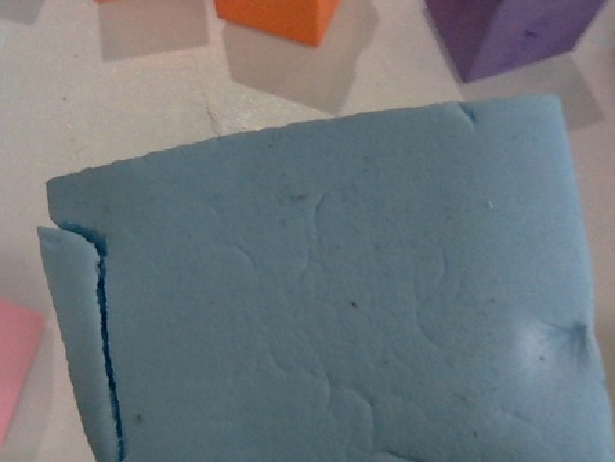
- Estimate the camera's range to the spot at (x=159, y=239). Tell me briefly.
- Somewhere near 6.1 cm.
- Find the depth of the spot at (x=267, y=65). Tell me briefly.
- It's roughly 29.7 cm from the lens.
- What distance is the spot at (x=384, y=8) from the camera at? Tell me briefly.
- Estimated at 30.7 cm.
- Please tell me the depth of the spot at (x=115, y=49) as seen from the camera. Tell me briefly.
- 30.2 cm, roughly.
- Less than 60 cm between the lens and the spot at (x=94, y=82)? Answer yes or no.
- yes
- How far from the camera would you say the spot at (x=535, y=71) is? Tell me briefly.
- Somewhere near 29.3 cm.
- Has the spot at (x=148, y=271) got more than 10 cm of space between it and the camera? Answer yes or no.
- no
